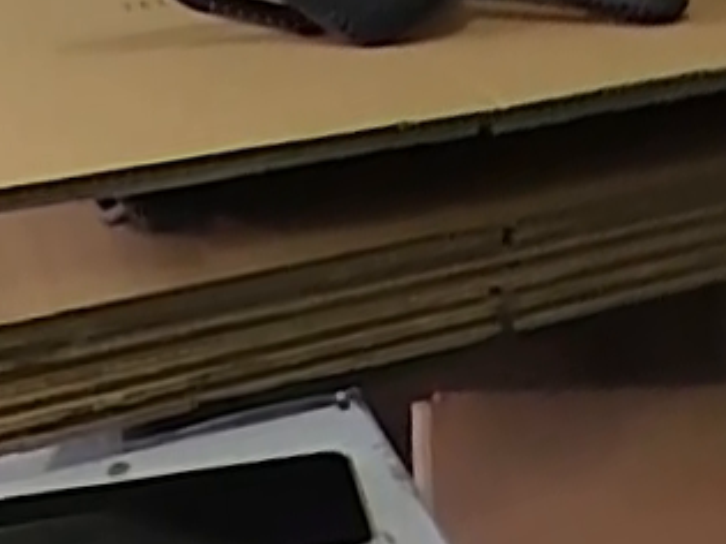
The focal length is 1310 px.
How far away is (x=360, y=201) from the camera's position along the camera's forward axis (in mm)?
622

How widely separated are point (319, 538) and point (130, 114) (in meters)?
0.392

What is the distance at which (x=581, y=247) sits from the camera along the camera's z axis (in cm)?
67.1

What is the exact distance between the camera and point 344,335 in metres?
0.639

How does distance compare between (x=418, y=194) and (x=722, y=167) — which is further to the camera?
(x=722, y=167)

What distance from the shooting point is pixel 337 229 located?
0.633 meters

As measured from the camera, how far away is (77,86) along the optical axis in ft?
2.666

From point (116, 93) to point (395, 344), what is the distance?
259 mm

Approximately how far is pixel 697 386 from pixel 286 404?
1.365ft

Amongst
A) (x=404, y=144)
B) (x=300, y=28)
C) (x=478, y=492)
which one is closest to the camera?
(x=404, y=144)

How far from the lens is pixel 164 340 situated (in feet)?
2.006

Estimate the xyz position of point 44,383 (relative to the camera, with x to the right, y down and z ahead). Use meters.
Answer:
(-0.147, 0.052, 0.599)

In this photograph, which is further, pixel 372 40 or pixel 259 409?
pixel 372 40

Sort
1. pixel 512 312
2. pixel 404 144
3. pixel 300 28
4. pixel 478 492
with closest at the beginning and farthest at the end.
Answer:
pixel 404 144
pixel 512 312
pixel 300 28
pixel 478 492

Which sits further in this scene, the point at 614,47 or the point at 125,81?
the point at 125,81

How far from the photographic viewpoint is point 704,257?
2.286 ft

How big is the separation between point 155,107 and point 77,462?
0.914 ft

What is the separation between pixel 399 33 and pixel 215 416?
23.5 centimetres

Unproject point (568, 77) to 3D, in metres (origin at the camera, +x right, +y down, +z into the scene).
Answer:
(0.111, -0.106, 0.711)

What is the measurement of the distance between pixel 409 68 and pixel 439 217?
0.113 metres

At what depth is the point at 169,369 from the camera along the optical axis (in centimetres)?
61.5

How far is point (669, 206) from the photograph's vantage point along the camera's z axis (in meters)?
0.686

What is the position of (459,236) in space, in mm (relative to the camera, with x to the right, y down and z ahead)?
(48, -18, 648)
